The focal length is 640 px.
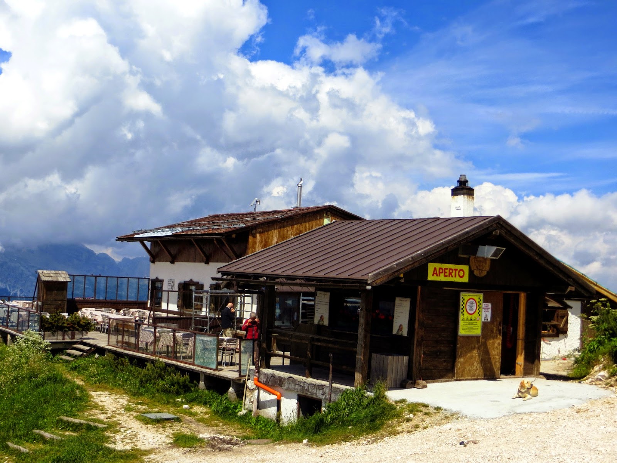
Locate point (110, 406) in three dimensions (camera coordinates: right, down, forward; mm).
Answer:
(-4834, 4251, 15484)

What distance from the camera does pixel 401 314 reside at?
1388 centimetres

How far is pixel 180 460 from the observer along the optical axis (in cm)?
1143

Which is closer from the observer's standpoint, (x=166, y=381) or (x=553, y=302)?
(x=166, y=381)

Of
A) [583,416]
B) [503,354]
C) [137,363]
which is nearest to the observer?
[583,416]

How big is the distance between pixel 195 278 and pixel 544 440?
58.8ft

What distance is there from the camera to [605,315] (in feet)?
51.4

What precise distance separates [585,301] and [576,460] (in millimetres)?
15260

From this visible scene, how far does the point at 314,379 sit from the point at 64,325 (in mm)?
11768

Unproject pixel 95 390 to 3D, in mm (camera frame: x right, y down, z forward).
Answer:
(-5767, 4295, 17203)

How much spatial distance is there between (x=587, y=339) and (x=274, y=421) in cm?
851

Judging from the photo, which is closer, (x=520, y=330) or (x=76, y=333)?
(x=520, y=330)

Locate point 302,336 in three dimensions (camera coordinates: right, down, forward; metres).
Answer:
(-0.14, 2.42, 14.64)

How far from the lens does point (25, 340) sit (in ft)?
69.3

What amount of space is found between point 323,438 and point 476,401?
304cm

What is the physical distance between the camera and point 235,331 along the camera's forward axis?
20.7m

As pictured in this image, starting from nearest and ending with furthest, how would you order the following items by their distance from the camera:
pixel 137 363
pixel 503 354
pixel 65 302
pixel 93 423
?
pixel 93 423 → pixel 503 354 → pixel 137 363 → pixel 65 302

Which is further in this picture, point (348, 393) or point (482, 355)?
point (482, 355)

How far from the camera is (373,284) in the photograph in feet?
39.6

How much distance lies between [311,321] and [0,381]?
884cm

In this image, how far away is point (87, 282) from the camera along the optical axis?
33.3 metres

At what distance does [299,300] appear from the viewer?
22.7 metres

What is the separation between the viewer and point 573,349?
2238cm
